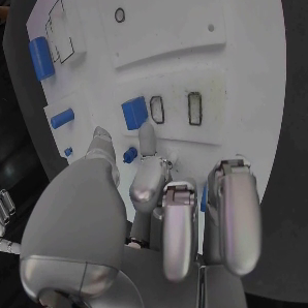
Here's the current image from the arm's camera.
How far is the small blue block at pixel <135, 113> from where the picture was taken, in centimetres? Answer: 12.5 cm
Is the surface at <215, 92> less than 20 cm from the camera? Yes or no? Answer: Yes
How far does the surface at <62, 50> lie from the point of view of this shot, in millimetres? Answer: 143 mm
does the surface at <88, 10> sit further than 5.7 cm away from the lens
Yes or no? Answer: Yes
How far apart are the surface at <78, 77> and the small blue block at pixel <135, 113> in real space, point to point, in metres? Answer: 0.118 m
